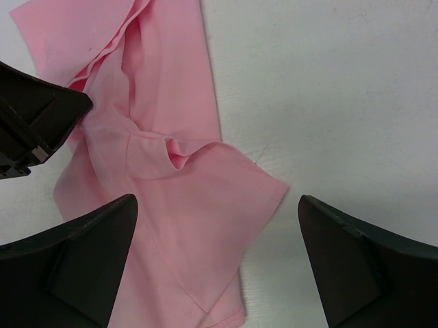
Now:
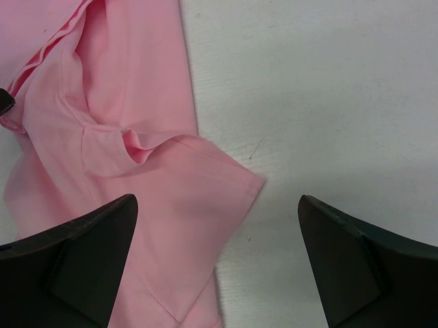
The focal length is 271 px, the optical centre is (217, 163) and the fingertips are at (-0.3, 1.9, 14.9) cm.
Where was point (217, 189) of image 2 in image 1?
[244, 194]
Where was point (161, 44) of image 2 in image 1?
[189, 62]
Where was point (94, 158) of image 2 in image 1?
[137, 161]
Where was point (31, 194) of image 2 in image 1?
[77, 192]
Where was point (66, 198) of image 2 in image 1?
[110, 197]
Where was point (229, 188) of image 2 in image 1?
[255, 194]
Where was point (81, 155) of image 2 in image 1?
[125, 158]
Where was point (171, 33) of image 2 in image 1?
[196, 53]
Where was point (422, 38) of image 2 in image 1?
[412, 55]
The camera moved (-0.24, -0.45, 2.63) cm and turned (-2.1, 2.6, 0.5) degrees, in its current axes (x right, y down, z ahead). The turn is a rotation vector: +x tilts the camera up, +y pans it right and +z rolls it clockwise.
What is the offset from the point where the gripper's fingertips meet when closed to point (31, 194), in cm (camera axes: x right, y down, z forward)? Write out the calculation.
Same point in image 1: (77, 192)
Lens distortion: too large to triangulate
Estimated depth ≈ 23.2 cm
Right of the camera ≈ -16.2 cm
Down from the camera ≈ 2.7 cm
Offset = (right, down, depth) - fingertips = (-16.2, 2.7, 23.2) - (-0.3, 1.9, 14.9) = (-15.9, 0.8, 8.3) cm
Between the fingers? no
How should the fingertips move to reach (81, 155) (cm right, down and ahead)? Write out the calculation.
Same point in image 1: (125, 158)
Lens distortion: too large to triangulate
Estimated depth ≈ 22.2 cm
Right of the camera ≈ -11.3 cm
Down from the camera ≈ -0.6 cm
Offset = (right, down, depth) - fingertips = (-11.3, -0.6, 22.2) - (-0.3, 1.9, 14.9) = (-11.0, -2.5, 7.3) cm
Between the fingers? no
